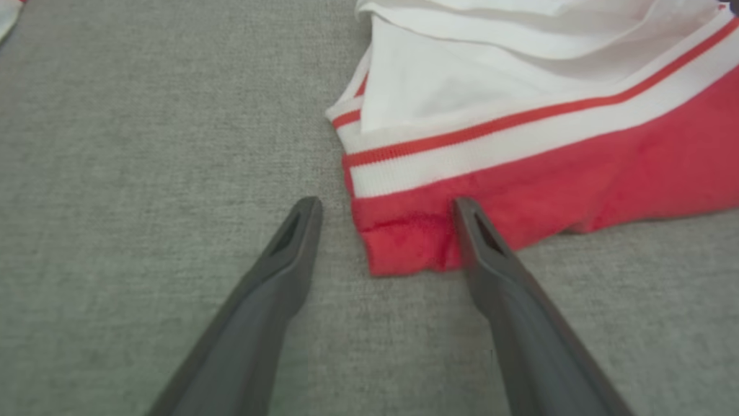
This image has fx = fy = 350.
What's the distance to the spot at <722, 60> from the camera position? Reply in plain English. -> Looks like 112 mm.
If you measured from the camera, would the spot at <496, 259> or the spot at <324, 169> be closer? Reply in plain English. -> That's the spot at <496, 259>.
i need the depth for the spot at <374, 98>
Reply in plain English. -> The spot at <374, 98> sits about 110 mm away.
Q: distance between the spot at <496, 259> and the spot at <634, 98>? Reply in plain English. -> 85 mm
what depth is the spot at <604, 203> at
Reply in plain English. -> The camera is 100 mm from the spot at <604, 203>.
